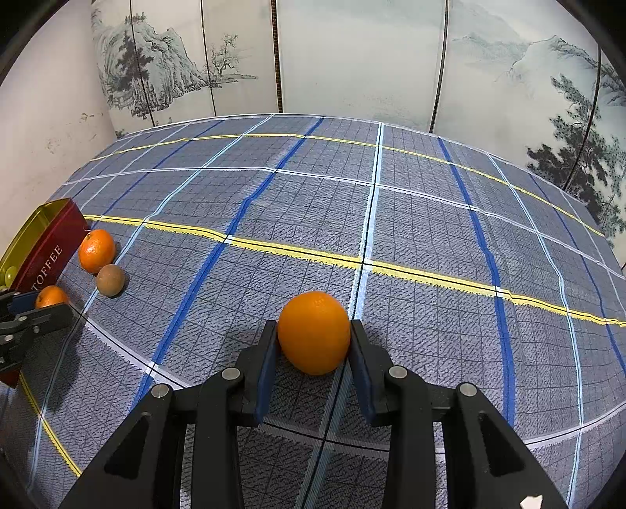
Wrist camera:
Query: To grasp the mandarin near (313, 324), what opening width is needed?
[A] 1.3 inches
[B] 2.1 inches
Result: [A]
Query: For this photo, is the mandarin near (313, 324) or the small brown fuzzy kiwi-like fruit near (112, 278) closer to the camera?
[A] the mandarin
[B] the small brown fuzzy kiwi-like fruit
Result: [A]
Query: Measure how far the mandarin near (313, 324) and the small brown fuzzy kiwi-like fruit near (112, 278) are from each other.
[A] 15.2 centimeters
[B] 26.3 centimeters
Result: [A]
